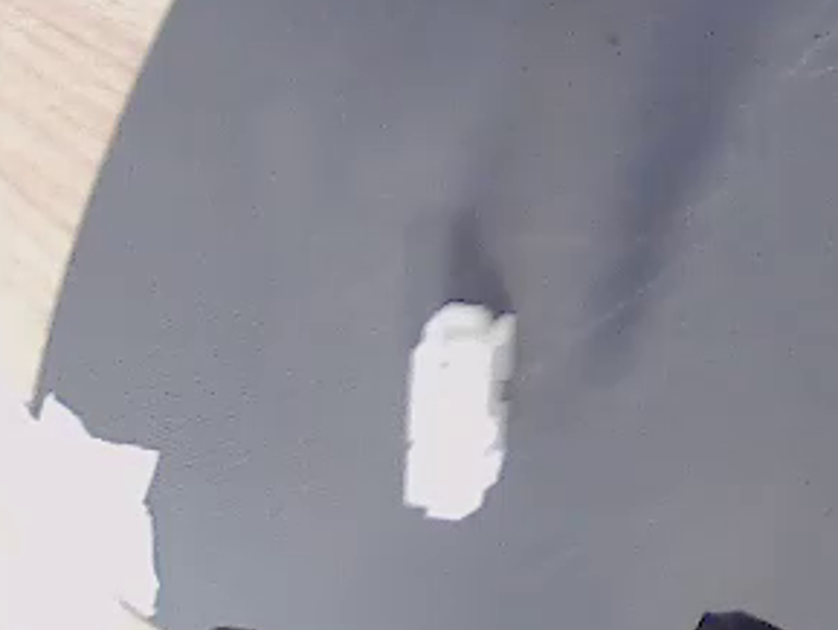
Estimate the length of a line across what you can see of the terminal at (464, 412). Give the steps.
Actual span ≈ 1.6 cm
Endpoints: (408, 408), (506, 416)
Span in pixels = sqrt((506 - 408)^2 + (416 - 408)^2) = 98 px
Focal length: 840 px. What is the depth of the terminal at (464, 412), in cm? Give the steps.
Distance = focal length * actual span / span in pixels = 840 * 1.6 / 98 = 13.7 cm
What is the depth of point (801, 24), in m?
0.120
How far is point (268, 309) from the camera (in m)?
0.131
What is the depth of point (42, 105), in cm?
13.5
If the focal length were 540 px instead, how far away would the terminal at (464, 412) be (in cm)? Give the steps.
Distance = focal length * actual span / span in pixels = 540 * 1.6 / 98 = 8.8 cm
